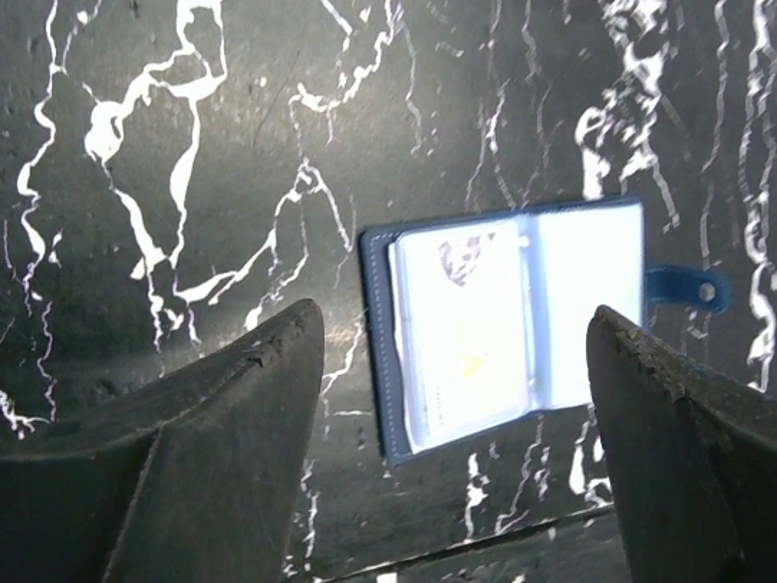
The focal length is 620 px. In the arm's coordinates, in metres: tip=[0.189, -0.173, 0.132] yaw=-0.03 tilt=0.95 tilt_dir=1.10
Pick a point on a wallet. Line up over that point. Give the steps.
Wallet: pixel (489, 285)
Spot straight below the gripper: (307, 274)
Gap right in the picture ≈ 0.079 m
Gap up in the picture ≈ -0.008 m
Picture right, in the arm's axes = (cos(yaw), sin(yaw)) = (cos(-0.03), sin(-0.03)) = (1.000, -0.030)
Picture up, in the arm's axes = (-sin(yaw), cos(yaw)) = (0.030, 1.000)
Move = gap right × picture right + gap up × picture up = 0.079 × (1.000, -0.030) + (-0.008) × (0.030, 1.000) = (0.079, -0.010) m
Goal = tip + move = (0.189, -0.173) + (0.079, -0.010) = (0.268, -0.183) m
Distance to move = √(0.079² + (-0.010)²) = 0.080 m
Lined up before the move (within 0.02 m)? 0.080 ≥ 0.02, so no
